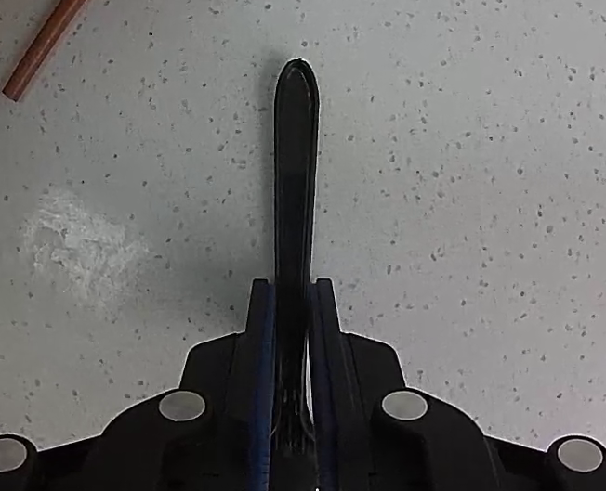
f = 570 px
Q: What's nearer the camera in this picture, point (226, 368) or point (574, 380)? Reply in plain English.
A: In the comparison between point (226, 368) and point (574, 380), the closer to the camera is point (226, 368).
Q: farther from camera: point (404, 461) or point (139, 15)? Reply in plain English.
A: For point (404, 461) versus point (139, 15), the deeper object is point (139, 15).
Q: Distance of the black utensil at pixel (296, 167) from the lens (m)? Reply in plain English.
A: The black utensil at pixel (296, 167) sits 0.14 metres from the camera.
